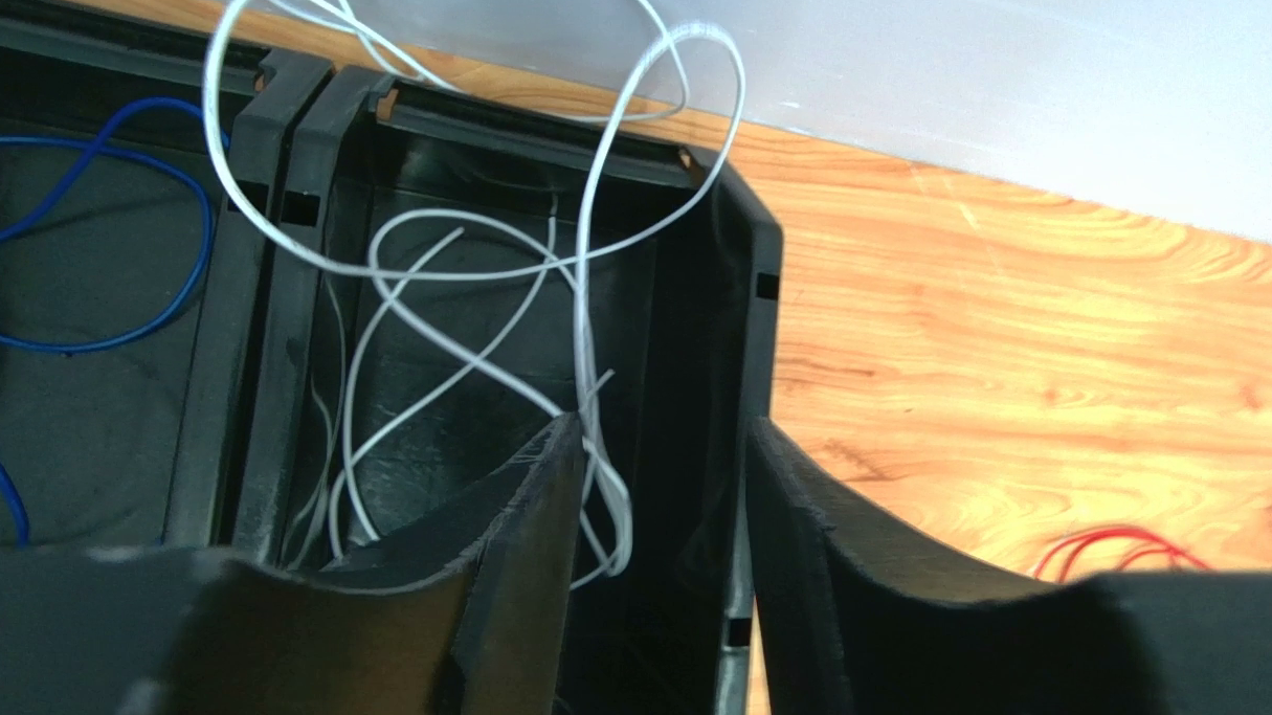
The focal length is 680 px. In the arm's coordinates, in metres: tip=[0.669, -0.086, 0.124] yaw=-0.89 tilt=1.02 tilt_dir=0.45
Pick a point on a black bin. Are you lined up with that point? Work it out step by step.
Black bin: pixel (728, 327)
Going straight down, the gripper lands at: (570, 428)
Gap right in the image: about 0.029 m
Gap up in the image: about 0.029 m
Image right, in the arm's axes = (cos(yaw), sin(yaw)) = (cos(-0.89), sin(-0.89)) = (0.629, -0.777)
Image up, in the arm's axes = (-sin(yaw), cos(yaw)) = (0.777, 0.629)
Move = gap right * image right + gap up * image up = 0.029 * (0.629, -0.777) + 0.029 * (0.777, 0.629) = (0.041, -0.004) m
Target = tip + move = (0.669, -0.086) + (0.041, -0.004) = (0.710, -0.090) m
Distance to move = sqrt(0.041^2 + (-0.004)^2) = 0.041 m
Lined up (within 0.02 m)? 0.041 >= 0.02, so no
